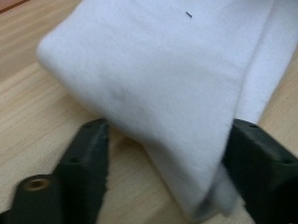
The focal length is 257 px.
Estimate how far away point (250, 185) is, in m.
0.076
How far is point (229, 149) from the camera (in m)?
0.088
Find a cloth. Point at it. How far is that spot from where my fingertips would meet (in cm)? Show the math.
Where the fingertips would meet: pixel (166, 139), depth ≈ 11.4 cm
Cloth: pixel (160, 70), depth ≈ 9.0 cm
Forward = object depth - fingertip depth = 9.0 - 11.4 = -2.4 cm
Right of the fingertips ≈ -0.4 cm
Down from the fingertips ≈ -2.6 cm
Total distance = sqrt(forward^2 + right^2 + down^2) = sqrt((-2.4)^2 + (-0.4)^2 + (-2.6)^2) = 3.6 cm
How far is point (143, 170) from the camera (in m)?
0.111
